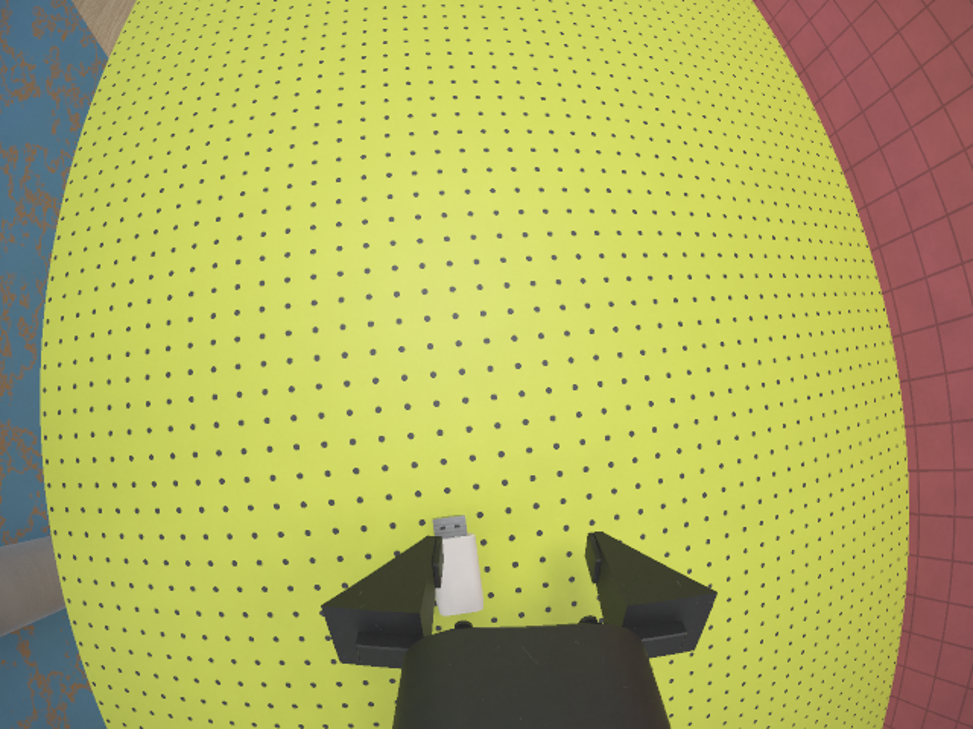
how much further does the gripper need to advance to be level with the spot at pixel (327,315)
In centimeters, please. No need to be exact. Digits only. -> 6
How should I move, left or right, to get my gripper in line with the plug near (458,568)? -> left
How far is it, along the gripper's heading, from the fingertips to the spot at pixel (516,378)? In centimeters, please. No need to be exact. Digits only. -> 6
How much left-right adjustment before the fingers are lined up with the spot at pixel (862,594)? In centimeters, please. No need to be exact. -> right: 25
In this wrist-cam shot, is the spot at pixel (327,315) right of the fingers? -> No
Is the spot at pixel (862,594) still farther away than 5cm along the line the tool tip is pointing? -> No
